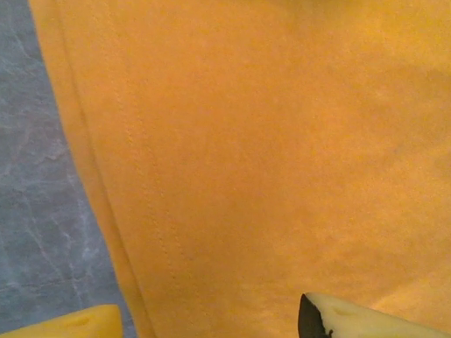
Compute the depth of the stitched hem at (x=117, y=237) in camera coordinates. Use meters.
I'd say 0.140 meters.
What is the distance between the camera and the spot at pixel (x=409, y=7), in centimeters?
Roughly 15.0 centimeters from the viewpoint.
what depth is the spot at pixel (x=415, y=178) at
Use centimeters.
Looks like 14.6 centimeters.
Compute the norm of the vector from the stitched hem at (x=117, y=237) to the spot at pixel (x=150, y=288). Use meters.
Around 0.025 meters, point to point.
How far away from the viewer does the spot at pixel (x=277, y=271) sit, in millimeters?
140 millimeters.
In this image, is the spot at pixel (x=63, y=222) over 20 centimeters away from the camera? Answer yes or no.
No.
